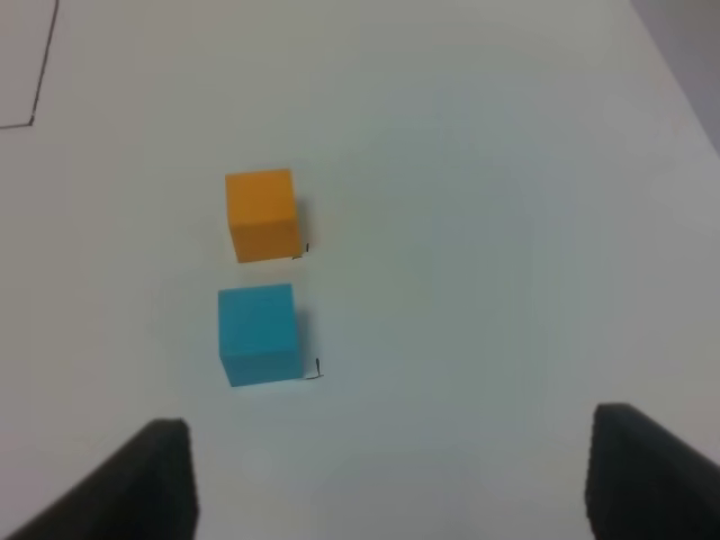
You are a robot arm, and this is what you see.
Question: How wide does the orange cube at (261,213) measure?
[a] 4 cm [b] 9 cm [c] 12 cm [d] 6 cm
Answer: [a]

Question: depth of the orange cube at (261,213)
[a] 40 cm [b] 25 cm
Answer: [a]

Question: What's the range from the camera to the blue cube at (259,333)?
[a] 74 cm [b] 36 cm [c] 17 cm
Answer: [b]

